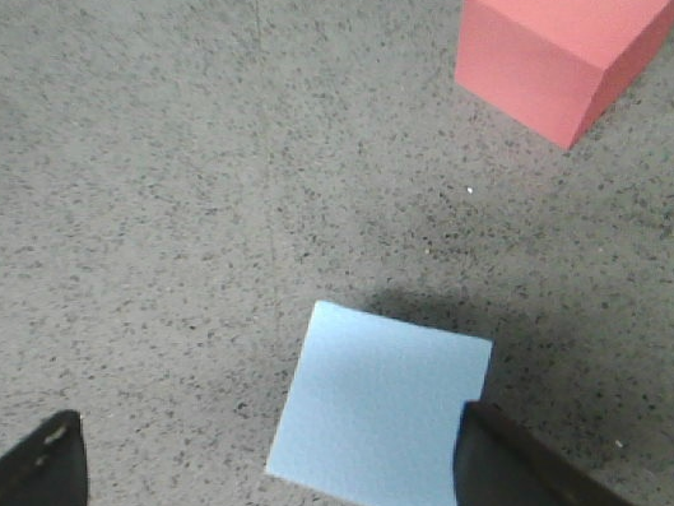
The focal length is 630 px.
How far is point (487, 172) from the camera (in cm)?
28.1
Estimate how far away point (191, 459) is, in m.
0.271
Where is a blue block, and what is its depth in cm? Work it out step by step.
Position in the image: (382, 385)
Edges: (358, 502), (400, 321)
Span in pixels = sqrt((400 - 358)**2 + (502 - 321)**2) = 186 px
Actual span ~ 5.9 cm
Distance from the camera = focal length * actual span / span in pixels = 630 * 5.9 / 186 = 20.0 cm
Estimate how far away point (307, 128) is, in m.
0.307
